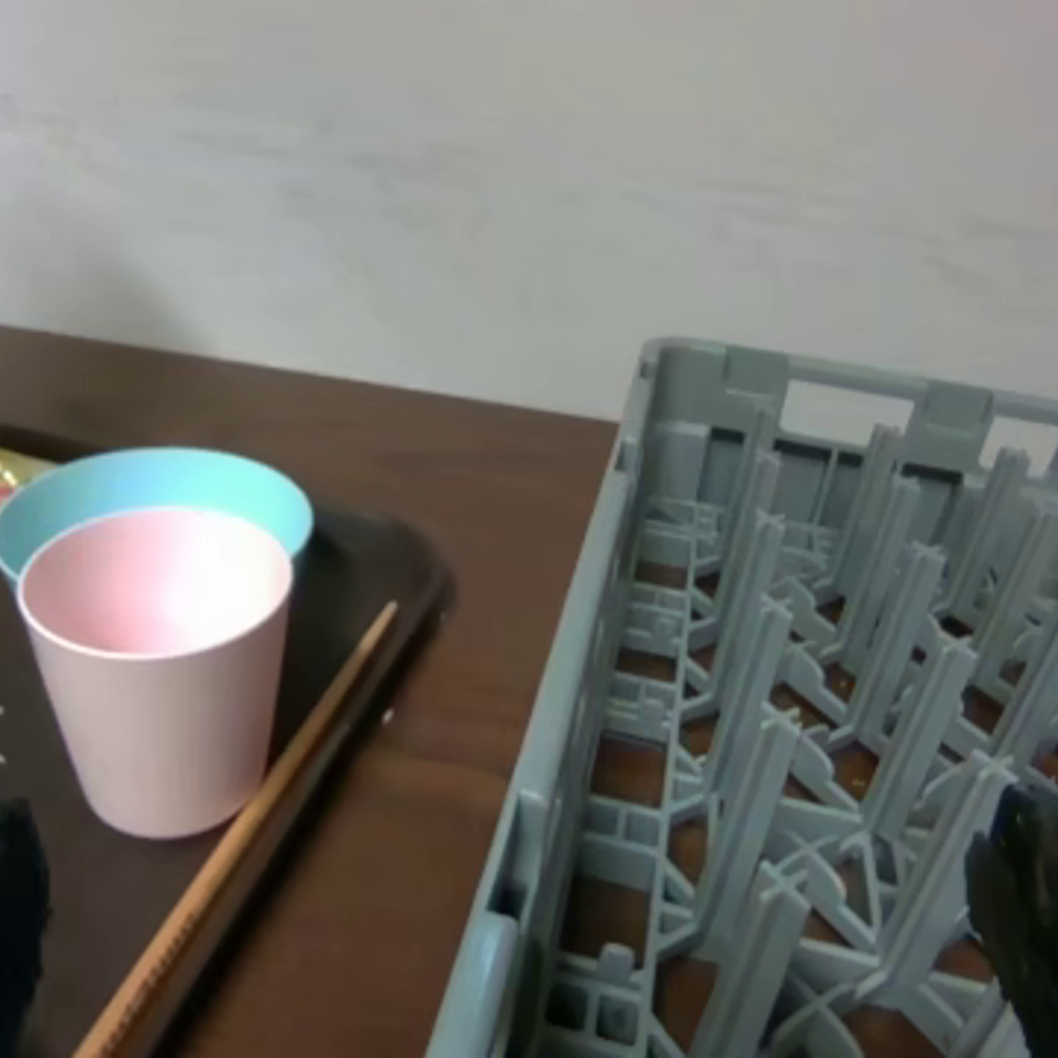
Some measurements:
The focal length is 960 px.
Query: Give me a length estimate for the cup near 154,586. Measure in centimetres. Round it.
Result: Around 10 cm.
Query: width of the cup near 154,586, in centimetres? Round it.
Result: Around 6 cm.
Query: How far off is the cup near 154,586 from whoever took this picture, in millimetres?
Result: Around 303 mm.
